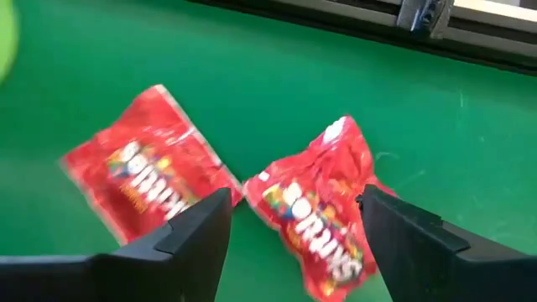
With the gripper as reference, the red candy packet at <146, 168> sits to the left.
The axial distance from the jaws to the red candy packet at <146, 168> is 0.04 metres.
